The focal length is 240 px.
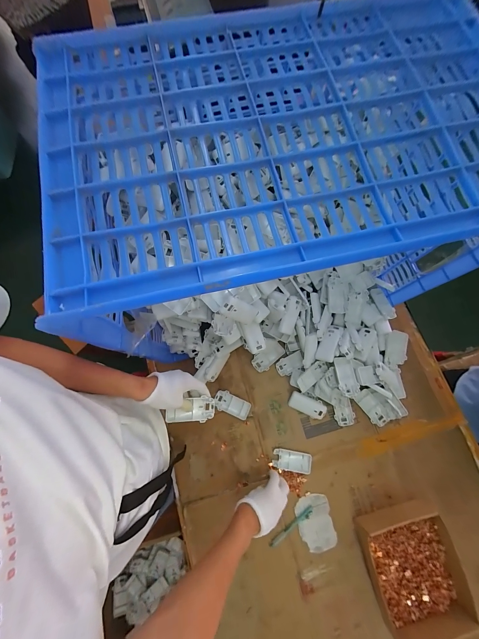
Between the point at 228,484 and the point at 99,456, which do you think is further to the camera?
the point at 228,484

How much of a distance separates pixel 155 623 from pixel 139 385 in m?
0.281

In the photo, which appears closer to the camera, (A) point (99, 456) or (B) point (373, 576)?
(A) point (99, 456)

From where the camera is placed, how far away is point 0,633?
0.535 ft

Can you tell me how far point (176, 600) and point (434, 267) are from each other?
0.713 m

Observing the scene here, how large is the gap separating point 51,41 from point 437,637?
3.948ft

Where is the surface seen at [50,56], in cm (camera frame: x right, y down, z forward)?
(-25.4, -35.3, 32.5)

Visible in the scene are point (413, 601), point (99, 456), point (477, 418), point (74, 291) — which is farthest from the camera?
point (477, 418)

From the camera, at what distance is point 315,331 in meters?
0.613

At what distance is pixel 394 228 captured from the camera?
279mm

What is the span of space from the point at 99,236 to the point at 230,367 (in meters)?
0.473

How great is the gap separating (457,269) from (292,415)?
0.483 metres

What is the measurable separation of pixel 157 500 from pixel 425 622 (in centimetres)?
61.6

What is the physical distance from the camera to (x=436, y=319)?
1090 mm

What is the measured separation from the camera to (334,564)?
0.552m

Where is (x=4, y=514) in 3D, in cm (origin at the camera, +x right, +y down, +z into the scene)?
(-18.7, 15.5, 19.2)

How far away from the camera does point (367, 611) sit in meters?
0.519

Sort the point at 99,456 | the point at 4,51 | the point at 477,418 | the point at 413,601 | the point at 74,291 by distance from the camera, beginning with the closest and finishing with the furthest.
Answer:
the point at 74,291 < the point at 99,456 < the point at 413,601 < the point at 477,418 < the point at 4,51

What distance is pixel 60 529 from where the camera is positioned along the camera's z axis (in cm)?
23.1

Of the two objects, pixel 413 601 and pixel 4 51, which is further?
pixel 4 51

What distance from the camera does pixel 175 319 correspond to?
0.598m

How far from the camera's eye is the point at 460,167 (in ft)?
0.976

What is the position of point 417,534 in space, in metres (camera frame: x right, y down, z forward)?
(0.403, 0.488, 0.548)
